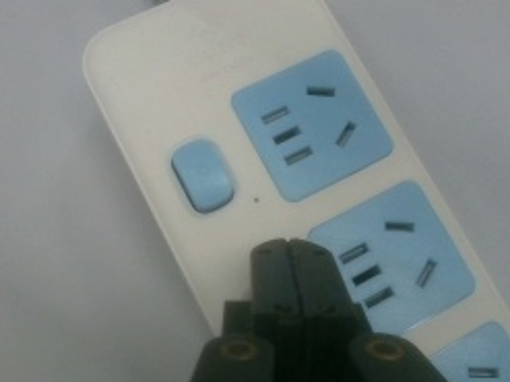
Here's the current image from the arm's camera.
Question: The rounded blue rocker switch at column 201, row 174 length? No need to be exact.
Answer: Roughly 0.02 metres.

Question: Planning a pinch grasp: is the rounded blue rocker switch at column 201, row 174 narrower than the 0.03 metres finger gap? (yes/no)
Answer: Yes.

